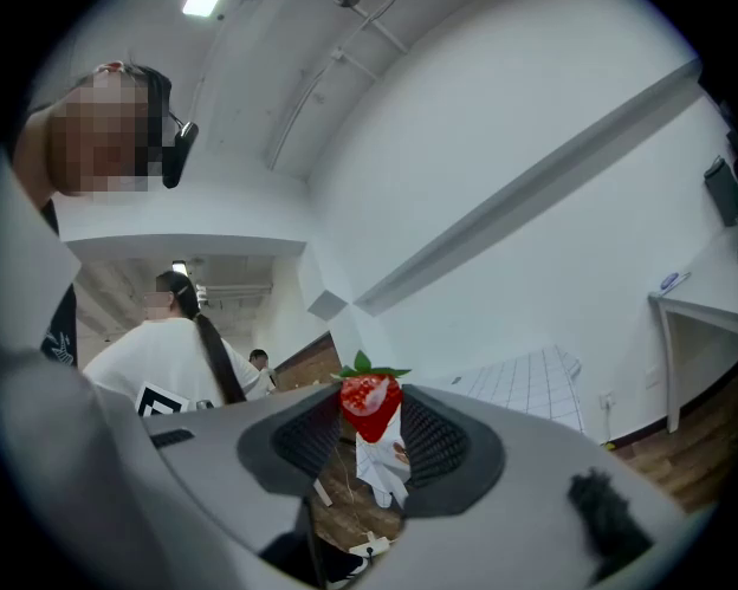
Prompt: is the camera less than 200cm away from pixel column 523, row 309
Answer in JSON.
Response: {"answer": true}

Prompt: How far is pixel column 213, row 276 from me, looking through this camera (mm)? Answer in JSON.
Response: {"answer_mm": 2643}

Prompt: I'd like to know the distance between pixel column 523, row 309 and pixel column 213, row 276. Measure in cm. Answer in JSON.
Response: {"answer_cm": 408.5}

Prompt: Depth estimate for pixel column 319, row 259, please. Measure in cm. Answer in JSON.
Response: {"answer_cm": 138.6}

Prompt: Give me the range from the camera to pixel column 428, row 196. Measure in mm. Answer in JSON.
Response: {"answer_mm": 847}

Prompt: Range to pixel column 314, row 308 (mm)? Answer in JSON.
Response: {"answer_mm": 1492}

